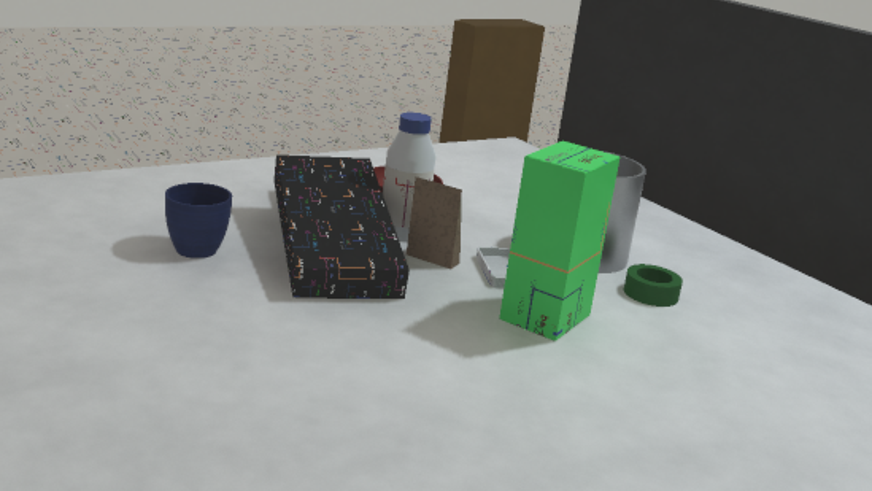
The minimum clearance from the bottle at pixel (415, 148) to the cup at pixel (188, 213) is 0.155 m.
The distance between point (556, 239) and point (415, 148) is 0.204 m.
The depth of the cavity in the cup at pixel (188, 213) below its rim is 0.047 m.
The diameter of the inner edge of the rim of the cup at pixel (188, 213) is 0.054 m.
